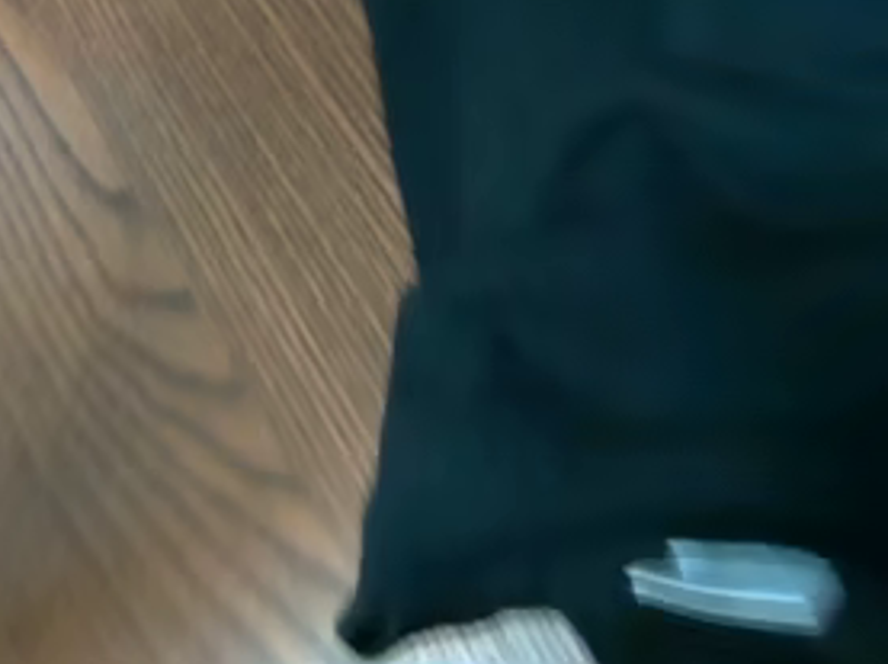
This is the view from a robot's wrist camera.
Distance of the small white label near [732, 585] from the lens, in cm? 20.3
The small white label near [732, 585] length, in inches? 1.6
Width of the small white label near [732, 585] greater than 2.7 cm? No
